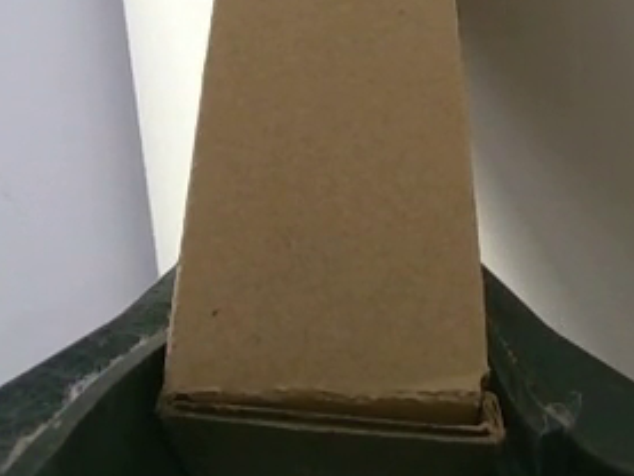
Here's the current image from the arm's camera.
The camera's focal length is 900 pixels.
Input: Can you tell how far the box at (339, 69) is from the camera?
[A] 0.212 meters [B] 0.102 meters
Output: [B]
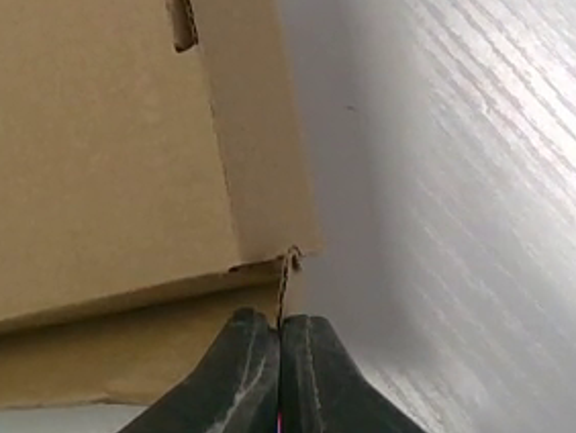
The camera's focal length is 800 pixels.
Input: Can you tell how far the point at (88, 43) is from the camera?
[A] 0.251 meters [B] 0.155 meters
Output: [B]
